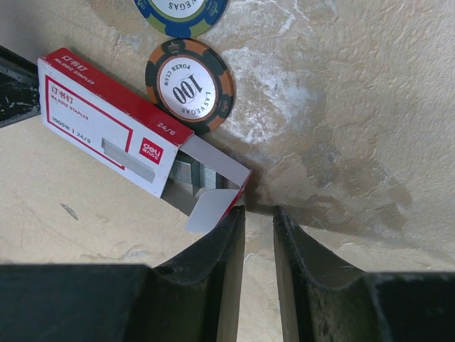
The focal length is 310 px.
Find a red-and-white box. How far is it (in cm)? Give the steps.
Position in the image: (94, 112)
Endpoints: (39, 76), (230, 207)
Size in pixels = √((230 − 39)² + (207 − 76)²) = 232 px
Actual size ≈ 9.8 cm
Distance = focal length × actual size / size in pixels = 310 × 9.8 / 232 = 13.1 cm
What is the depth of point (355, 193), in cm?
13.4
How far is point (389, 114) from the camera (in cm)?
11.3
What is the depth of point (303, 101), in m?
0.12
